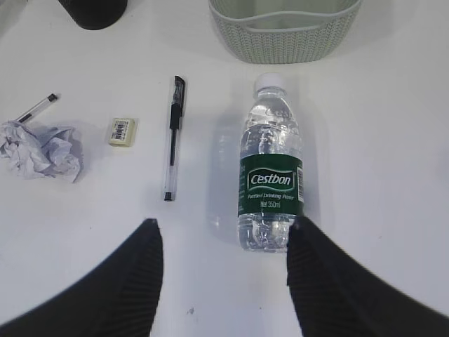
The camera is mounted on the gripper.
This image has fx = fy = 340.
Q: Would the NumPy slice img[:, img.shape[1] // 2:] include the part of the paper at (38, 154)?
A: no
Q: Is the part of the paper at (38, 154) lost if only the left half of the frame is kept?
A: no
